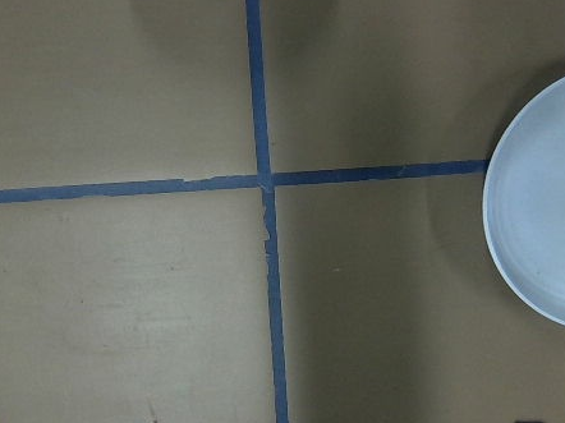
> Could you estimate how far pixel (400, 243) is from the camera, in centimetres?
46 centimeters
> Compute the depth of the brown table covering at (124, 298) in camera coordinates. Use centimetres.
47 centimeters
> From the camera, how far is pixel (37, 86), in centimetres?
45 centimeters
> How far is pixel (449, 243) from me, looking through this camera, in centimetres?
46 centimeters
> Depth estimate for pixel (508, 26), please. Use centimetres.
44 centimeters
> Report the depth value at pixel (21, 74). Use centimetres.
44 centimeters
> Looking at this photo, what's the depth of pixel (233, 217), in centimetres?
46 centimeters
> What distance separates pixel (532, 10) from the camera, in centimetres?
44 centimeters
